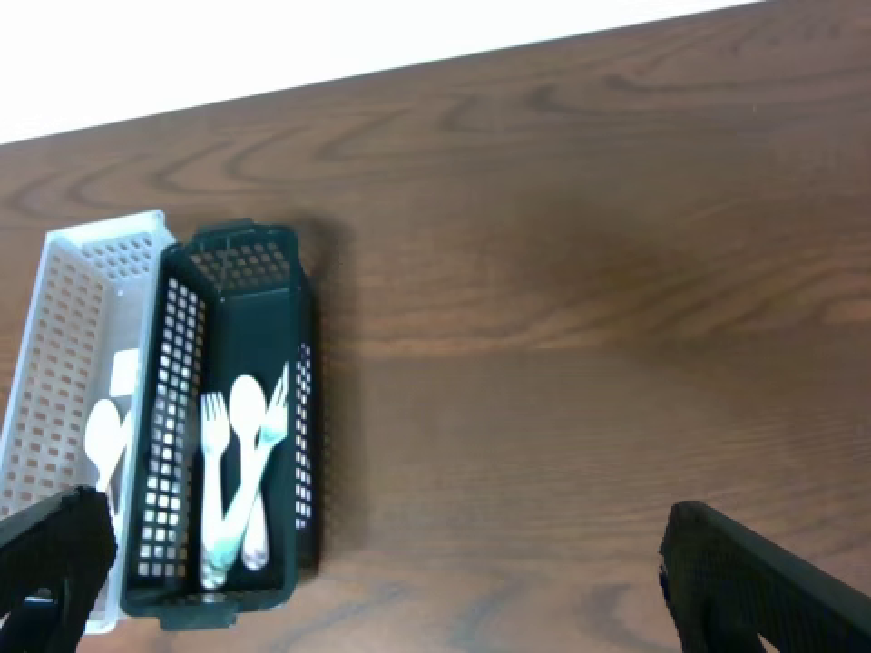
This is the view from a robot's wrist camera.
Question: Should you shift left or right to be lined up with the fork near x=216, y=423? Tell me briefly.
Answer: To bring the tool in line with the fork near x=216, y=423, nudge it left.

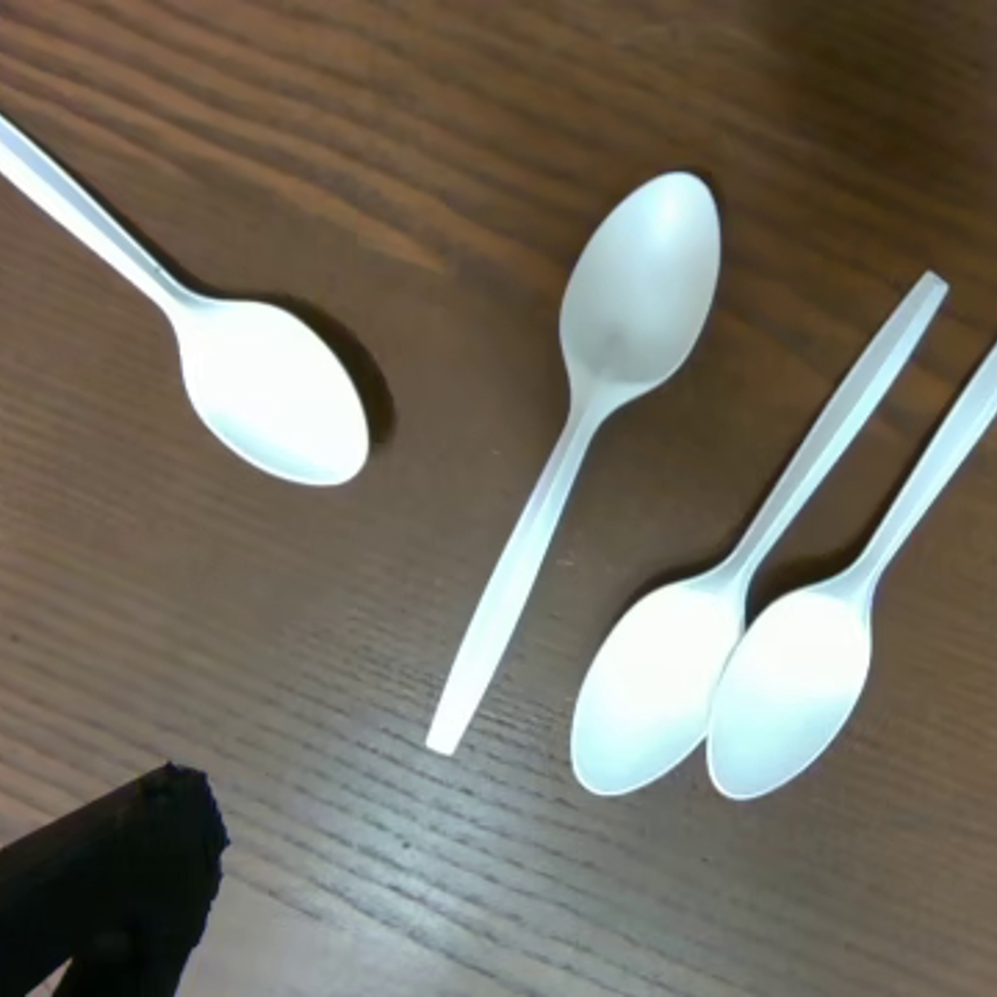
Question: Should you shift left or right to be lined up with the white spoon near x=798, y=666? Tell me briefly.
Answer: To bring the tool in line with the white spoon near x=798, y=666, nudge it right.

